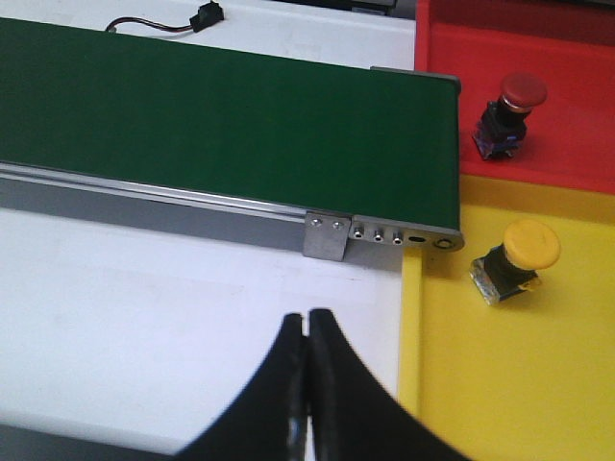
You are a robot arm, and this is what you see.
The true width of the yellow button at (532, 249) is 4 centimeters.
